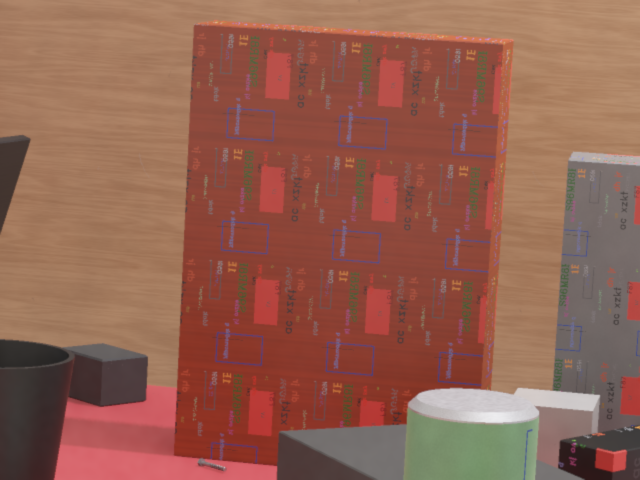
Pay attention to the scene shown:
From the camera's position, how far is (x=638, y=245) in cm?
161.9

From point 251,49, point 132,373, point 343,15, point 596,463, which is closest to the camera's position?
point 596,463

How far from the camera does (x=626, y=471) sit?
57.72 inches

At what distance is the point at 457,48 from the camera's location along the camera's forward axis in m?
1.532

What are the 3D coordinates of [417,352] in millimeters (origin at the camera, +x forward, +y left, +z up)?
(1562, -63, -72)

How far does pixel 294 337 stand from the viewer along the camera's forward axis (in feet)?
5.171

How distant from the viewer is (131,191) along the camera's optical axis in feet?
6.758

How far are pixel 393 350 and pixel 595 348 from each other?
0.153 meters

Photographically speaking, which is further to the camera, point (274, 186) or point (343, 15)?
point (343, 15)

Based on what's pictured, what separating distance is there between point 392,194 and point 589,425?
194 millimetres

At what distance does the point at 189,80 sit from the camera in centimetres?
203.6

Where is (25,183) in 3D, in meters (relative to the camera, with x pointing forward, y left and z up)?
(2.081, 0.252, 0.048)

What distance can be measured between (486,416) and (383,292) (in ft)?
1.226

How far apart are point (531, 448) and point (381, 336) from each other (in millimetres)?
363

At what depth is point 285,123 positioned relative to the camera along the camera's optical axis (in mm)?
1560

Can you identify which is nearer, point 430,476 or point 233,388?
point 430,476

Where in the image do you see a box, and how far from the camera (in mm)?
(335, 229), 1562 mm

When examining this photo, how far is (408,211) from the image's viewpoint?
5.090 ft
